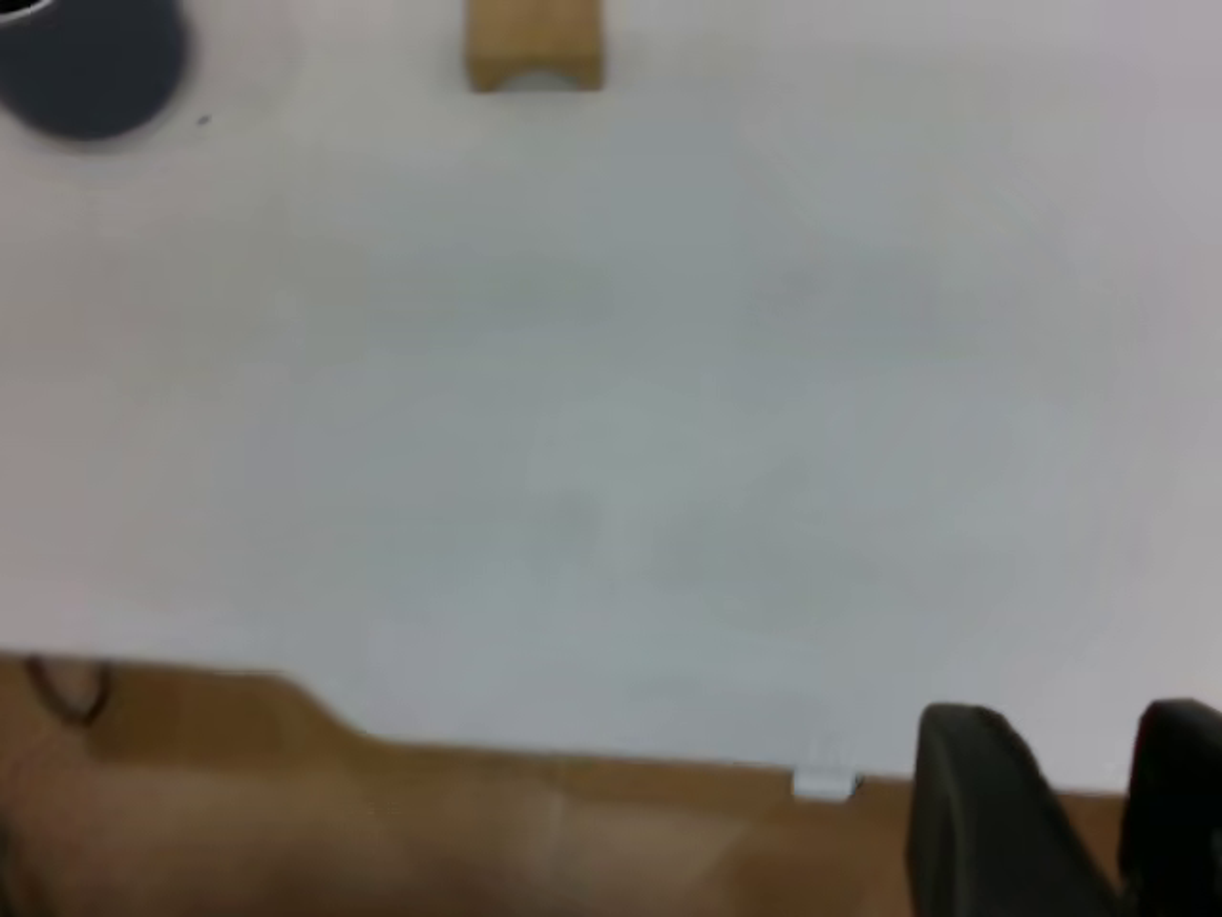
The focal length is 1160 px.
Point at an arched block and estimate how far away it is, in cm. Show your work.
Pixel: (535, 42)
Endpoints: (464, 45), (604, 45)
Size in pixels = 604 − 464 = 140 px
Actual size ≈ 6.1 cm
Distance from the camera = focal length × actual size / size in pixels = 1160 × 6.1 / 140 = 50.5 cm
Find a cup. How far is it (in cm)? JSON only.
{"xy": [94, 67], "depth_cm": 53.3}
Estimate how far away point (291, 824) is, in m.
0.969
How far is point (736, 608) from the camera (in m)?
0.469
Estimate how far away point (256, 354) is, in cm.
51.1
